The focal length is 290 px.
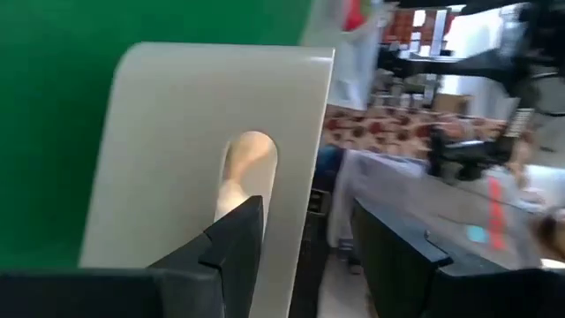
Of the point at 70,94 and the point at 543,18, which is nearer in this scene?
the point at 70,94

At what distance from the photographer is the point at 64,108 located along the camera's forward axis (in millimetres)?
144

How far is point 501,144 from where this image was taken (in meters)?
0.674

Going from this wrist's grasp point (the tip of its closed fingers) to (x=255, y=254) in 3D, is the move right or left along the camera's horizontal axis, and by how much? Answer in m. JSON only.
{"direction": "left", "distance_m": 0.019}

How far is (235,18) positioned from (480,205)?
2.525ft

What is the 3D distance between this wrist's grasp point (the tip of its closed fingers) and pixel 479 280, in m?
0.065

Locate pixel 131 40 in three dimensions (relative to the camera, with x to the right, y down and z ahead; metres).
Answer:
(-0.093, -0.074, 0.171)

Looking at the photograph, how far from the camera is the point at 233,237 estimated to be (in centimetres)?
7.1

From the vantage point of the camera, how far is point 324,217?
548mm

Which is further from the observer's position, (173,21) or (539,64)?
(539,64)

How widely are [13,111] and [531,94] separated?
52.4 centimetres

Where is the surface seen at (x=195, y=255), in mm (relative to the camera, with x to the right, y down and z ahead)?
(-20, 20, 62)

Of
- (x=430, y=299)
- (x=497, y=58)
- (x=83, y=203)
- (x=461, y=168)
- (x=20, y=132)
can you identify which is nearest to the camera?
(x=430, y=299)

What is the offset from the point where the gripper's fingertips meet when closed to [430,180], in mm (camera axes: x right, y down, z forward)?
(381, 31, 656)

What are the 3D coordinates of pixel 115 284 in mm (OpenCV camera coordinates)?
(-21, 15, 35)

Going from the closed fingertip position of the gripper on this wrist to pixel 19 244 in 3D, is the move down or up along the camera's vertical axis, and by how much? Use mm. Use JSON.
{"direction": "down", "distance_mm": 21}

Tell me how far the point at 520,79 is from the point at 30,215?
52.0 cm

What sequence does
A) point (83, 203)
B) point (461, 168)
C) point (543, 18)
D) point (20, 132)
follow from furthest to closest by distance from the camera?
point (461, 168) → point (543, 18) → point (83, 203) → point (20, 132)

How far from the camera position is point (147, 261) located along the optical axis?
0.112 metres

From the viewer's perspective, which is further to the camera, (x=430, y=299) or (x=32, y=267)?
(x=32, y=267)

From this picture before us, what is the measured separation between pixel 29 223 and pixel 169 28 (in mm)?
142

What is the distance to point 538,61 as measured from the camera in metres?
0.356

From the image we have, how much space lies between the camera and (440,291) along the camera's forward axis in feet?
0.198

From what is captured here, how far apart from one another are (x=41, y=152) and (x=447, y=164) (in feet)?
2.721

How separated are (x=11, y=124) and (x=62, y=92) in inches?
1.03

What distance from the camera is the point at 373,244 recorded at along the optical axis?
0.308 ft

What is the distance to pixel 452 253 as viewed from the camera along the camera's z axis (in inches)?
2.47
